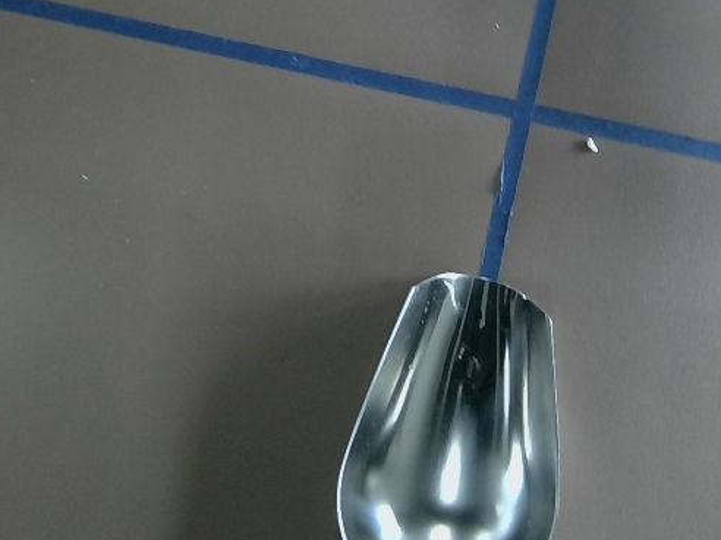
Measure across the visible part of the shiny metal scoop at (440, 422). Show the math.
Real size ≈ 9.6 cm
Endpoints: (356, 422), (556, 422)
Size in the image = 556 - 356 = 200 px
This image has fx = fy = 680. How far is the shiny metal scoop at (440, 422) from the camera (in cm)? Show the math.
Distance from the camera = focal length × real size / size in the image = 680 × 9.6 / 200 = 32.6 cm
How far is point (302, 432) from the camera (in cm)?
34.0
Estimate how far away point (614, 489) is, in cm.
33.7
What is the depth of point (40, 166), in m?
0.353
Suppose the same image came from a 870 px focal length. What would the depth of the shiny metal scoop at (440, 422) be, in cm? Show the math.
Distance from the camera = focal length × real size / size in the image = 870 × 9.6 / 200 = 41.8 cm
